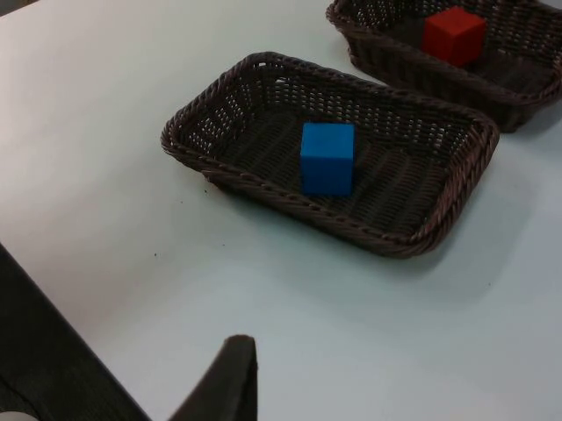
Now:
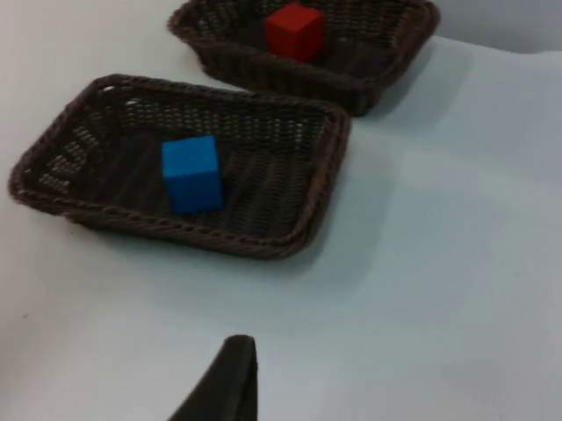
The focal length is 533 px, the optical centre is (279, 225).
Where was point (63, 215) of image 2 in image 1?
[203, 172]
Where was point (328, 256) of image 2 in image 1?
[446, 266]
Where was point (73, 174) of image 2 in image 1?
[217, 137]
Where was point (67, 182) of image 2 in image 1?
[210, 144]
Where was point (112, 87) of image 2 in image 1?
[265, 64]
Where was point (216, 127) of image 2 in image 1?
[356, 118]
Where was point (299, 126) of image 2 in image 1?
[441, 131]
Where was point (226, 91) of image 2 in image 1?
[372, 84]
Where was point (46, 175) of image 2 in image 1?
[194, 134]
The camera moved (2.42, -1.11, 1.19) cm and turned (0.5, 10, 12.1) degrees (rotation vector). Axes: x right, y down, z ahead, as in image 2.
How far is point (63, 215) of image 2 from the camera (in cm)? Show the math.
In image 1: (203, 172)
Lens distortion: small
Without the rotation = (203, 172) rotated by (-0.5, -10, -12.1) degrees = (96, 202)
Parallax in x = 96 - 63 = 33 px
Pixels from centre = 96 - 279 = -183 px
Depth = (focal length · move right - pixels from centre · move ahead) / parallax = (533 · 2.42 - (-183) · 1.19) / 33 = (1289.86 - (-217.77)) / 33 = 1507.63 / 33 = 45.7 cm
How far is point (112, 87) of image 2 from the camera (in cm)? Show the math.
In image 1: (265, 64)
Lens distortion: small
Without the rotation = (265, 64) rotated by (-0.5, -10, -12.1) degrees = (137, 82)
Parallax in x = 137 - 112 = 25 px
Pixels from centre = 137 - 279 = -142 px
Depth = (focal length · move right - pixels from centre · move ahead) / parallax = (533 · 2.42 - (-142) · 1.19) / 25 = (1289.86 - (-168.98)) / 25 = 1458.84 / 25 = 58.4 cm
